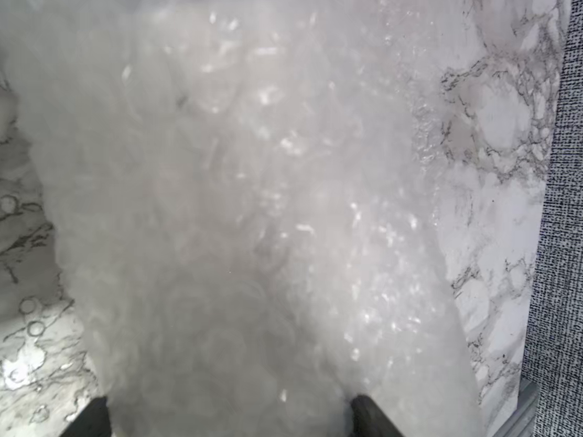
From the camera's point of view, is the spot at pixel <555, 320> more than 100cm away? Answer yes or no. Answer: no
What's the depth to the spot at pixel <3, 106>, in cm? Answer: 8.5cm
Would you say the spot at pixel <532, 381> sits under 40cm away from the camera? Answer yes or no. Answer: no
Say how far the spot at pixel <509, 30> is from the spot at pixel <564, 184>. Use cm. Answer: 27.1cm
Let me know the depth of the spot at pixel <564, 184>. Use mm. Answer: 509mm
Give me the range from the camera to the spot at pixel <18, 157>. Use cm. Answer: 8.9cm
